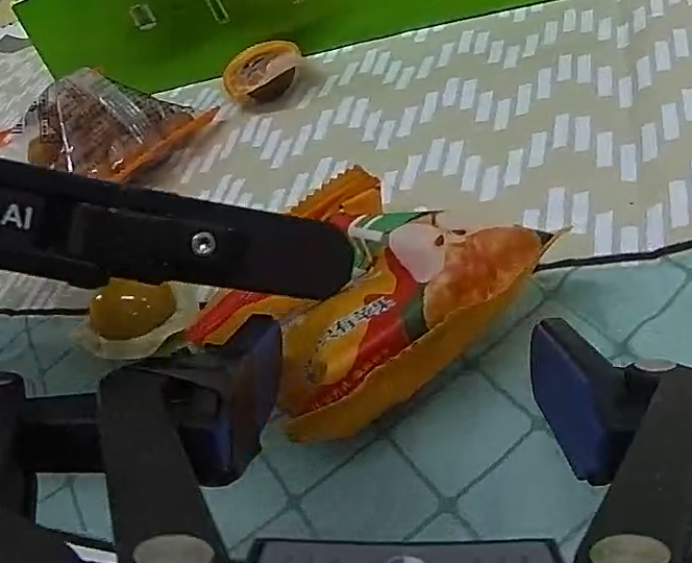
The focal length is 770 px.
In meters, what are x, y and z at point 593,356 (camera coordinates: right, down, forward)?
(0.037, 0.012, 0.115)

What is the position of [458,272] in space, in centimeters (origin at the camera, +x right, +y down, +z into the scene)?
(2.3, -0.2, 15.8)

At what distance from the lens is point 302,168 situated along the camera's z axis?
0.886 feet

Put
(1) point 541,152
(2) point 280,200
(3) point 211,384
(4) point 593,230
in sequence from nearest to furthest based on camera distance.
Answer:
(3) point 211,384, (4) point 593,230, (1) point 541,152, (2) point 280,200

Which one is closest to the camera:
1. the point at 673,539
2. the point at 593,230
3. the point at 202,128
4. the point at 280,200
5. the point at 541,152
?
the point at 673,539

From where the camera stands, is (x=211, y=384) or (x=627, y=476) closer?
(x=627, y=476)

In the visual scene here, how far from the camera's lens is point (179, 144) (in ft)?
1.03

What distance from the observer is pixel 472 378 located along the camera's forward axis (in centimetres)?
18.1

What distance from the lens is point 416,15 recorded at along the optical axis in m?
0.30

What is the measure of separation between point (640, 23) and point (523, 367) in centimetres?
14.5

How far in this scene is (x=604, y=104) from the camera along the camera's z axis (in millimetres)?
228

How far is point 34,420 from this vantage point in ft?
0.31

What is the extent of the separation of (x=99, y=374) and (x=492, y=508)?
0.434 ft

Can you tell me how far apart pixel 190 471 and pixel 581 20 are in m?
0.24

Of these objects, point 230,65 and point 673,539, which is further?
point 230,65

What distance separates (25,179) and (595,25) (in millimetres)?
215

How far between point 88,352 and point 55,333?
23mm

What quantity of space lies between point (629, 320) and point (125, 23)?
0.27 meters

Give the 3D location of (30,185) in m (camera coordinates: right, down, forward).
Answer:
(-0.052, -0.014, 0.121)

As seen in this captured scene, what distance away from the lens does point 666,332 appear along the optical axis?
0.546ft

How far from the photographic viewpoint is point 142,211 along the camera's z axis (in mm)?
134

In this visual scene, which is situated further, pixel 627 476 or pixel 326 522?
pixel 326 522

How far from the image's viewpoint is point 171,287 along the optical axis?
9.55 inches
